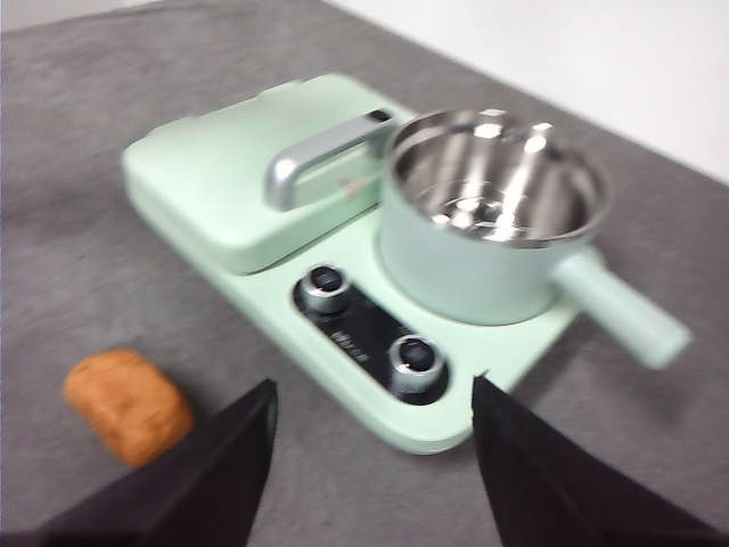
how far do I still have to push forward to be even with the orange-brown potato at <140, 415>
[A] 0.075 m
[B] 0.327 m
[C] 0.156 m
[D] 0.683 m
C
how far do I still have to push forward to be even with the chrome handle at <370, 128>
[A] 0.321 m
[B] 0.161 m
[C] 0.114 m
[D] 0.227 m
A
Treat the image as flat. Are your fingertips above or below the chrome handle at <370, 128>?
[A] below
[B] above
A
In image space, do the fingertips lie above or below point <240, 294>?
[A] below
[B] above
A
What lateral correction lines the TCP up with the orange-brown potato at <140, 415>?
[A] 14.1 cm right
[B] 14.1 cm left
B
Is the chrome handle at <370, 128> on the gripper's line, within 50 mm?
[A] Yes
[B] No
A
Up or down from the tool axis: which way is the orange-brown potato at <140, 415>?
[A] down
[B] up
A
